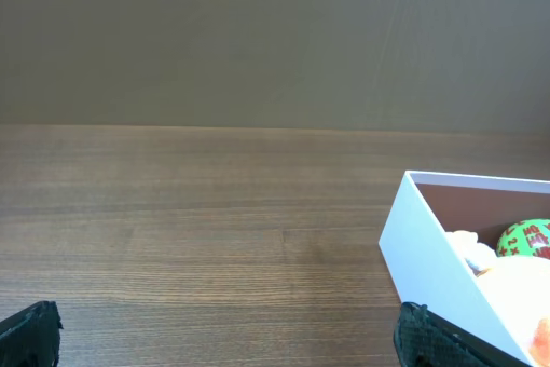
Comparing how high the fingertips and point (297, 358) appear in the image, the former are higher.
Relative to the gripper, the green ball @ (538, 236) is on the right.
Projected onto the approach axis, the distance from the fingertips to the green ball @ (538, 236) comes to 18 centimeters.
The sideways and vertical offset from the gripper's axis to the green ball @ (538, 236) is 27 centimeters right and 9 centimeters down.
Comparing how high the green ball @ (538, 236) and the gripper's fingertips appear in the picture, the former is higher.
